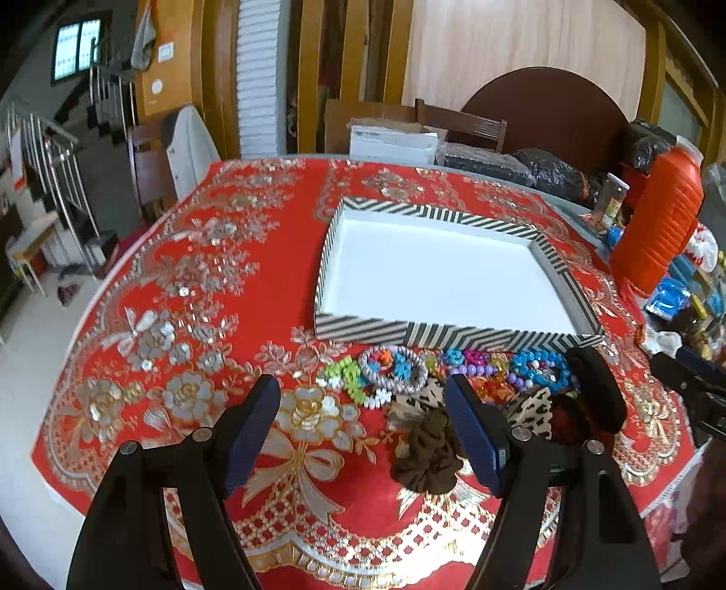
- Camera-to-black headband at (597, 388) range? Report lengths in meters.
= 0.190
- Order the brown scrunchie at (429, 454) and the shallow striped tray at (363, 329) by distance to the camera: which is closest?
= brown scrunchie
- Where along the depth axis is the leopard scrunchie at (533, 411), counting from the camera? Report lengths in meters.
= 0.170
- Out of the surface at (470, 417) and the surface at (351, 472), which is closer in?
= surface at (470, 417)
